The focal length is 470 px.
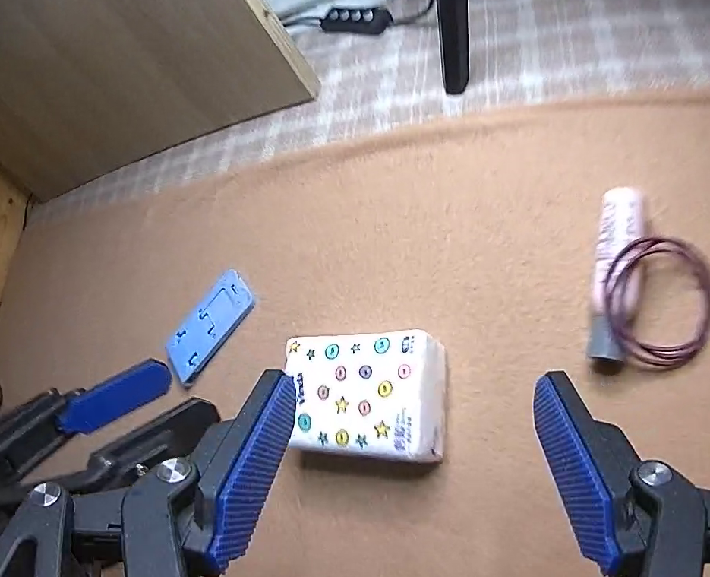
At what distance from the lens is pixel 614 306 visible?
0.16 meters

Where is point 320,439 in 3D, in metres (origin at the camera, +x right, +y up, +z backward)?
(-0.016, -0.065, -0.197)

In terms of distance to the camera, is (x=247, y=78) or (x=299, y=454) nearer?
(x=299, y=454)

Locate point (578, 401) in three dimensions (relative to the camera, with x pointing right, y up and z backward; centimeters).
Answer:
(4.9, -2.6, -9.5)

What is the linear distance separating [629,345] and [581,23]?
0.671ft

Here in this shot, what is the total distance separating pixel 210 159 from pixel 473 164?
9.40 inches

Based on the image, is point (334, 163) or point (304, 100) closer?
point (334, 163)

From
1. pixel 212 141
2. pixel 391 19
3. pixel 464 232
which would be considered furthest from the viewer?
pixel 212 141

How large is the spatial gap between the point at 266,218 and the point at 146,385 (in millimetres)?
142

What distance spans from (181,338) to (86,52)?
267 millimetres

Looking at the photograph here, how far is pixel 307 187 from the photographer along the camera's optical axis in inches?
11.62

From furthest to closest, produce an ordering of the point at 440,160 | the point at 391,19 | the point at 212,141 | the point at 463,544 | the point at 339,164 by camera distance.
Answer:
the point at 212,141, the point at 391,19, the point at 339,164, the point at 440,160, the point at 463,544

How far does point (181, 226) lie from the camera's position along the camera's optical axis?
36.1cm

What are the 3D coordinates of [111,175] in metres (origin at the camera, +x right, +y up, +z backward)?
(-0.291, 0.127, -0.489)

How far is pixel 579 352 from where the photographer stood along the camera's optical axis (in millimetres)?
179

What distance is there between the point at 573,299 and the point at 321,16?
333 mm

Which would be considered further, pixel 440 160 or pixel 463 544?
pixel 440 160

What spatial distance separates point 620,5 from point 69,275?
577mm

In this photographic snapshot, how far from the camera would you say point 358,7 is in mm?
330

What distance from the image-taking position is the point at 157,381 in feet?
0.69

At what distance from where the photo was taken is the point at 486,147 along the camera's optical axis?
0.770 ft

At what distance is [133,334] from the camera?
352 millimetres

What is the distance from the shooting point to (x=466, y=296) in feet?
0.70
